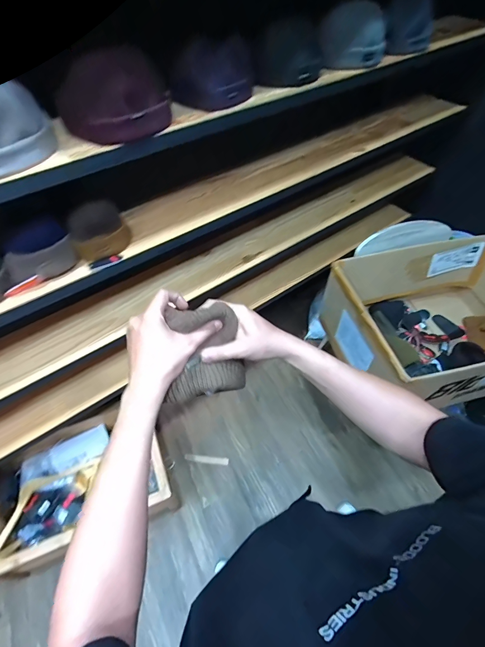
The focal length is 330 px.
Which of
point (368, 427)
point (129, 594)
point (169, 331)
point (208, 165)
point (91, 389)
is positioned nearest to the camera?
point (129, 594)

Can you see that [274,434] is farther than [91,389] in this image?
Yes

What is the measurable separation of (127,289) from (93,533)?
893mm

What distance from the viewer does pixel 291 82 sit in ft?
2.32

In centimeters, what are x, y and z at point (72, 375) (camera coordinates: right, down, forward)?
(-58.4, 18.0, 112.2)

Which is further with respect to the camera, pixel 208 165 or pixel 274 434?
pixel 274 434

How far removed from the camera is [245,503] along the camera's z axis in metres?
1.39

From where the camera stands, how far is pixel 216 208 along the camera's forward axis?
1.13 metres

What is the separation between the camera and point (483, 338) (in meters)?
1.32

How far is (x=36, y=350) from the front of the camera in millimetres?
972

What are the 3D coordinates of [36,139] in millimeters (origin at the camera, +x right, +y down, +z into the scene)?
(-310, -276, 490)

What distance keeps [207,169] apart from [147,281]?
1.394ft

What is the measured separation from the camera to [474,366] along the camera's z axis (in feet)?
2.97

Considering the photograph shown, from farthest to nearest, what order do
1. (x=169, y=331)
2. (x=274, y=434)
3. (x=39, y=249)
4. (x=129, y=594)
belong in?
(x=274, y=434)
(x=39, y=249)
(x=169, y=331)
(x=129, y=594)

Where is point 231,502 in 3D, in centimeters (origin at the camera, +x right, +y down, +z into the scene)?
(-4.9, 76.5, 139.7)

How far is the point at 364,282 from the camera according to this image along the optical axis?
5.071 feet

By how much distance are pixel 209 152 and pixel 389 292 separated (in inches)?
40.82

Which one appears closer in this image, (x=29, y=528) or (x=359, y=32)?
(x=359, y=32)

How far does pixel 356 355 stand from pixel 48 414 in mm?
1068

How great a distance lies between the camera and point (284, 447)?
1.56m

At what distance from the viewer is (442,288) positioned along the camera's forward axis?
144.9 centimetres

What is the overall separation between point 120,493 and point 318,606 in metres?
0.22

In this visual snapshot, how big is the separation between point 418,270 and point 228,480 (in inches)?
48.20
